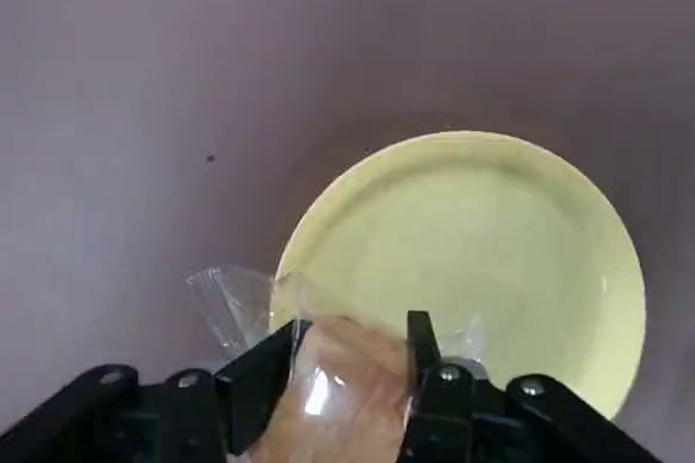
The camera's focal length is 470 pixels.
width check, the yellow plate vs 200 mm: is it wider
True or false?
False
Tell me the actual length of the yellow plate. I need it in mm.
172 mm
